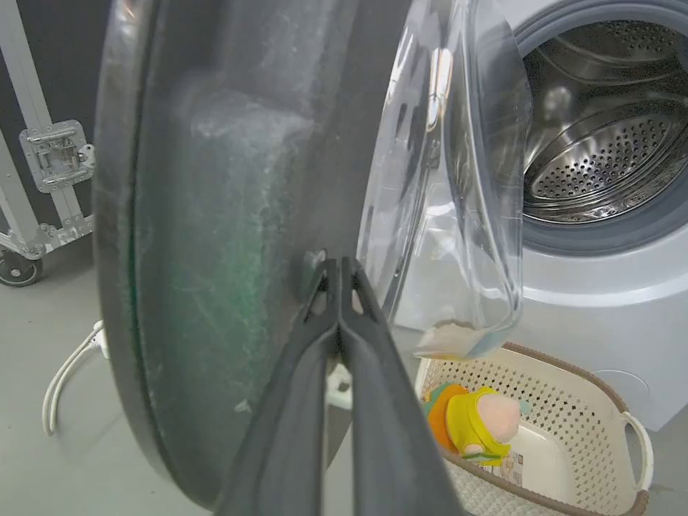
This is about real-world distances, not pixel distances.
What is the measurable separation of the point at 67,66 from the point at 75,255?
0.576 meters

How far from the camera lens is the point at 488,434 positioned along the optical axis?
0.481 meters

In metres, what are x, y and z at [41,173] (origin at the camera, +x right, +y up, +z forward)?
(-0.590, 0.164, 0.659)

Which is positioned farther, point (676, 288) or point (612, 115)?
point (612, 115)

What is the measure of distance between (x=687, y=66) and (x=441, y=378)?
1.863ft

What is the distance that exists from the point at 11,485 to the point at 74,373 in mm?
209

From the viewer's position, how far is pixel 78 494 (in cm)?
50.9

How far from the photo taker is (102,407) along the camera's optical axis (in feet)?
2.054

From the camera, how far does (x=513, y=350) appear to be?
0.582 m

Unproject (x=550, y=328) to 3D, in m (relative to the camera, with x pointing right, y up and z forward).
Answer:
(0.340, -0.117, 0.571)

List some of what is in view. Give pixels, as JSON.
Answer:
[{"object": "door", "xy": [215, 214]}]

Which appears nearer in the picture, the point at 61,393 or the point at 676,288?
the point at 676,288

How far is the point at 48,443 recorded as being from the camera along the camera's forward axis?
0.567m

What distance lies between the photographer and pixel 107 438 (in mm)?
581

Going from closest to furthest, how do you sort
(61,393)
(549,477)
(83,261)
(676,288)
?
(676,288) → (549,477) → (61,393) → (83,261)

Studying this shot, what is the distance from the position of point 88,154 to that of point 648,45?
107.7 cm

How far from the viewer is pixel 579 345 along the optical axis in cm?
56.6

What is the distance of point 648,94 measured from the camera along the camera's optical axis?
624mm
